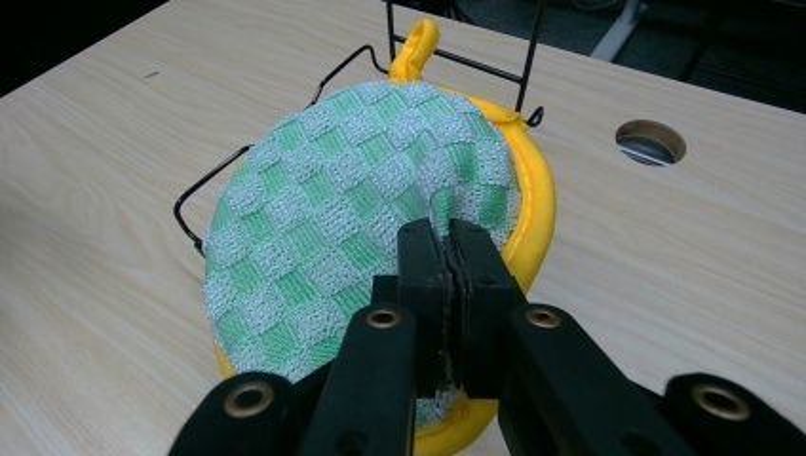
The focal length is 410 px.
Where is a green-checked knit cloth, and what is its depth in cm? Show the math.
Location: (390, 156)
Edges: (207, 305), (486, 119)
Size in pixels = √((486 − 207)² + (305 − 119)²) = 335 px
Physical size ≈ 10.4 cm
Depth = focal length × physical size / size in pixels = 410 × 10.4 / 335 = 12.7 cm
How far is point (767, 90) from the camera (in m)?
1.17
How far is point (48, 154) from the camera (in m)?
0.35
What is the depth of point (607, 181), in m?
0.29
